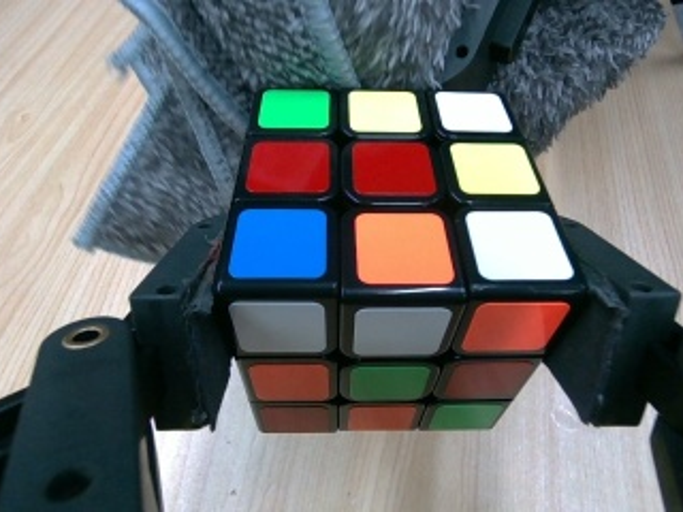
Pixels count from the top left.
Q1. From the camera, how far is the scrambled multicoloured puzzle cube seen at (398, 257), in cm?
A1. 7.8 cm

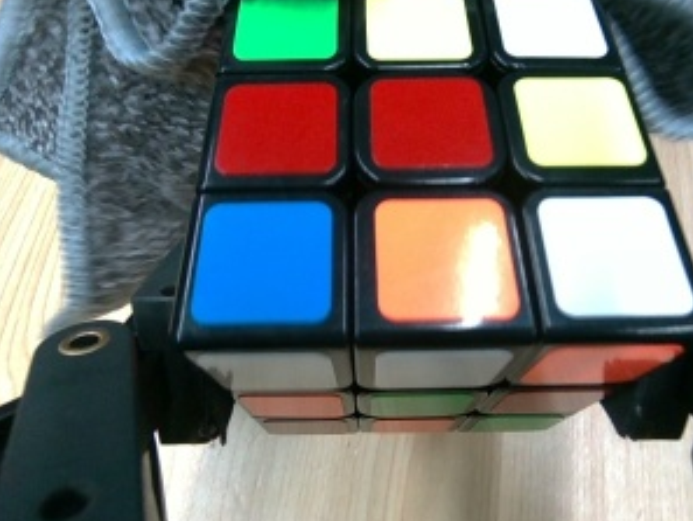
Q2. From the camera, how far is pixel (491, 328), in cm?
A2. 6.2 cm

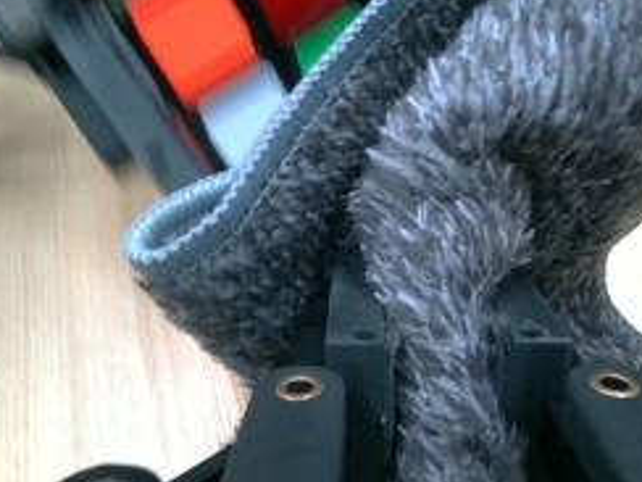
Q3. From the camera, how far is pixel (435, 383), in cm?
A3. 7.6 cm

